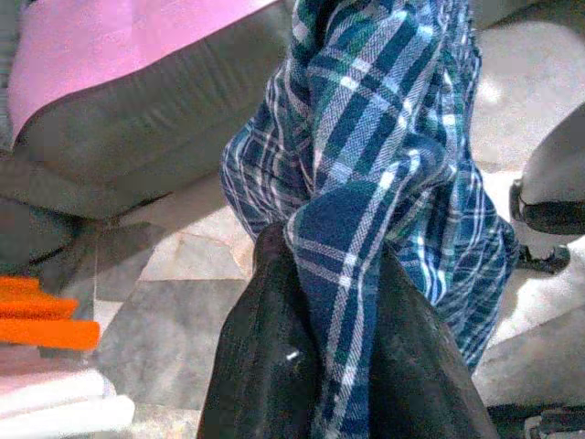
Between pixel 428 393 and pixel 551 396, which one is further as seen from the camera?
pixel 551 396

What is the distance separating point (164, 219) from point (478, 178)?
947 millimetres

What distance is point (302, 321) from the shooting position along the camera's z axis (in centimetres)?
6.1

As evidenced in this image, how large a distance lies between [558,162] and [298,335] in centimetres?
37.2

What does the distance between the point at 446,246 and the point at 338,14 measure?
2.75 inches

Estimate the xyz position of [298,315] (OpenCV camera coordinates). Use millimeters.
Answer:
(0, 16, 61)

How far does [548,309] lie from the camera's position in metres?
0.65

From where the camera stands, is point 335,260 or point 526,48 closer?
point 335,260

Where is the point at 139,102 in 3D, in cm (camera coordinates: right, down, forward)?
(-26.8, -19.8, 64.1)

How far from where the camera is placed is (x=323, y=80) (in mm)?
76

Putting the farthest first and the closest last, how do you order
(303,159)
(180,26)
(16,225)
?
(16,225), (180,26), (303,159)

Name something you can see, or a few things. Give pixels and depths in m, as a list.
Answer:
- cloth (366,210): 0.062 m

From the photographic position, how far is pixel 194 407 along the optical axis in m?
0.81

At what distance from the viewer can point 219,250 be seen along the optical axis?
0.91 m

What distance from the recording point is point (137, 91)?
62.3 centimetres

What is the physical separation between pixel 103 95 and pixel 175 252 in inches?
17.36

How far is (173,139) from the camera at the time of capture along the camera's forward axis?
2.415 ft

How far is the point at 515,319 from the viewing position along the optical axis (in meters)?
0.66
